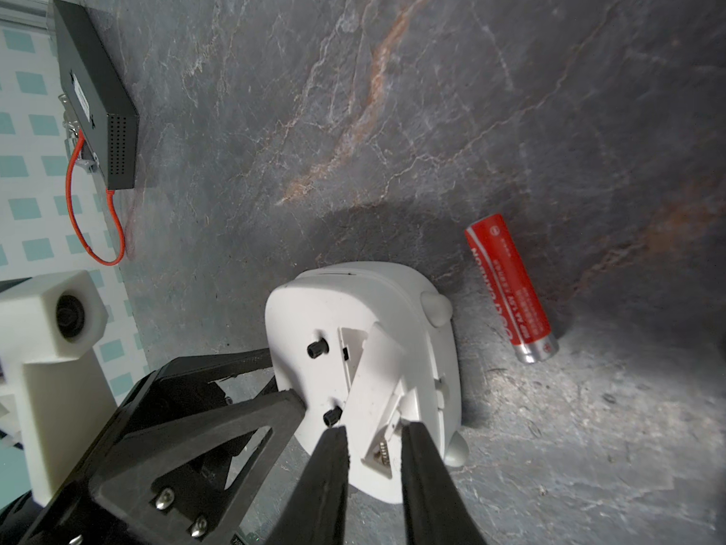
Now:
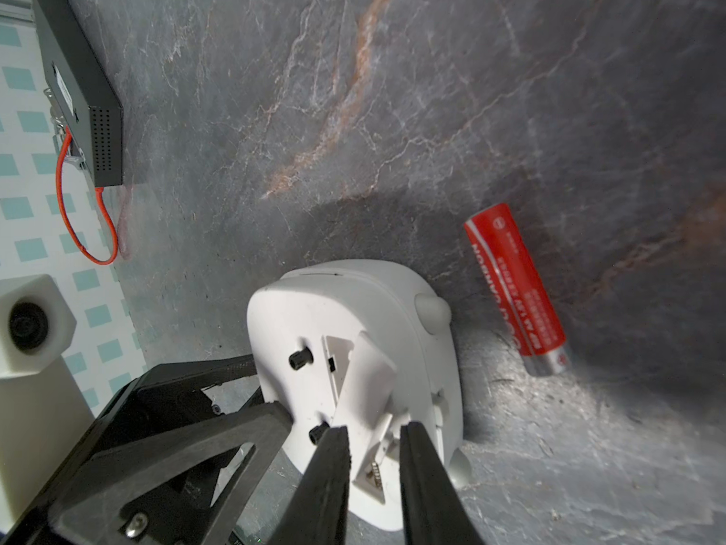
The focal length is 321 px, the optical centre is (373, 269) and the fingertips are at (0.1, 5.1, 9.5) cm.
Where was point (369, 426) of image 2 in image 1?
[379, 408]
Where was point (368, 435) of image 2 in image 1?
[378, 416]
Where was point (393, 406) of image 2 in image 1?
[401, 389]
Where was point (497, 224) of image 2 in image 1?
[493, 231]
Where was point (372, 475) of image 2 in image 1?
[379, 455]
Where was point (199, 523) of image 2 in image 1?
[218, 501]
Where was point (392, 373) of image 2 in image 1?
[401, 359]
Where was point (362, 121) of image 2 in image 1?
[374, 138]
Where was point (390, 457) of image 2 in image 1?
[397, 436]
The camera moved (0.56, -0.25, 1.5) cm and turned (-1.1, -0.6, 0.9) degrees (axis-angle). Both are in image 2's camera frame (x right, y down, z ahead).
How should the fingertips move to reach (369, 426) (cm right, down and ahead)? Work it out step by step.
In image 1: (379, 408)
Lens distortion: small
Corrected for the turn = (379, 408) rotated by (1.1, 0.6, -0.9) degrees = (384, 401)
Disparity in y = 401 − 426 = -25 px
Pixels from centre = 401 − 269 = 132 px
Depth = (focal length × move down − pixels from centre × move ahead) ÷ disparity = (321 × (-0.25) − 132 × 1.5) ÷ (-25) = (-80.25 − 198) ÷ (-25) = -278.25 ÷ (-25) = 11.1 cm
Right of the camera ≈ -0.2 cm
Down from the camera ≈ 5.1 cm
From the fingertips = (right, down, depth) − fingertips = (-0.2, 5.1, 11.1) − (0.1, 5.1, 9.5) = (-0.3, 0.0, 1.6) cm
Between the fingers? maybe
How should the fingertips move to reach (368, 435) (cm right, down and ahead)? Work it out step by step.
In image 1: (378, 416)
Lens distortion: small
Corrected for the turn = (378, 416) rotated by (1.1, 0.6, -0.9) degrees = (384, 409)
Disparity in y = 409 − 435 = -26 px
Pixels from centre = 409 − 269 = 140 px
Depth = (focal length × move down − pixels from centre × move ahead) ÷ disparity = (321 × (-0.25) − 140 × 1.5) ÷ (-26) = (-80.25 − 210) ÷ (-26) = -290.25 ÷ (-26) = 11.2 cm
Right of the camera ≈ -0.2 cm
Down from the camera ≈ 5.4 cm
From the fingertips = (right, down, depth) − fingertips = (-0.2, 5.4, 11.2) − (0.1, 5.1, 9.5) = (-0.3, 0.3, 1.7) cm
Between the fingers? maybe
